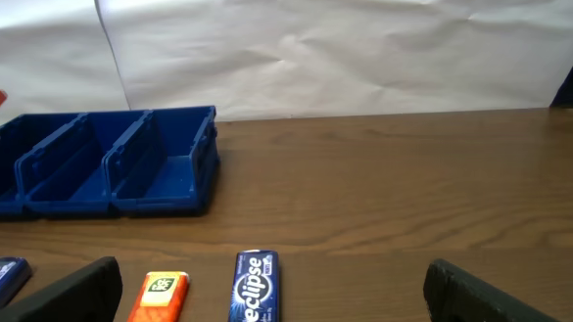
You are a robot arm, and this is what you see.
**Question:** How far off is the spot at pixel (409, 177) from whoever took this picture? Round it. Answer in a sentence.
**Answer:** The distance from the camera to the spot at pixel (409, 177) comes out to 0.43 m.

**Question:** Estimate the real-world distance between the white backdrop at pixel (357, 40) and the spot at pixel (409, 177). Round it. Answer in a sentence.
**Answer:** In the real scene, the white backdrop at pixel (357, 40) and the spot at pixel (409, 177) are separated by 0.25 m, point to point.

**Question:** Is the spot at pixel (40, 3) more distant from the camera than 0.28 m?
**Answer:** Yes.

